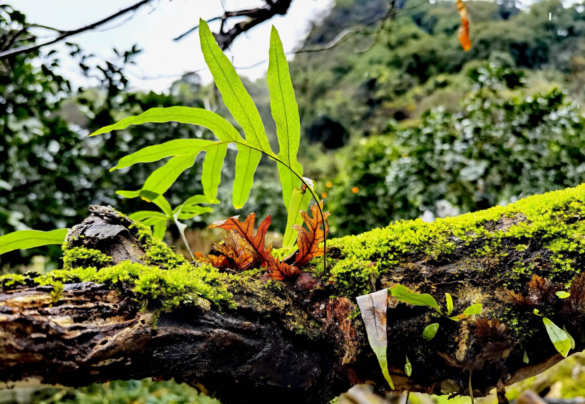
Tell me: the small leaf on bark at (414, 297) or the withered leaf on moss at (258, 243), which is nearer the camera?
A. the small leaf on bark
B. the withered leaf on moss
A. the small leaf on bark
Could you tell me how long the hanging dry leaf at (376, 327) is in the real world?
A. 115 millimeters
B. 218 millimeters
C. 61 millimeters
C. 61 millimeters
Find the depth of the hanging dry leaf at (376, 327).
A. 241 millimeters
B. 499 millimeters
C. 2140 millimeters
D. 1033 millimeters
A. 241 millimeters
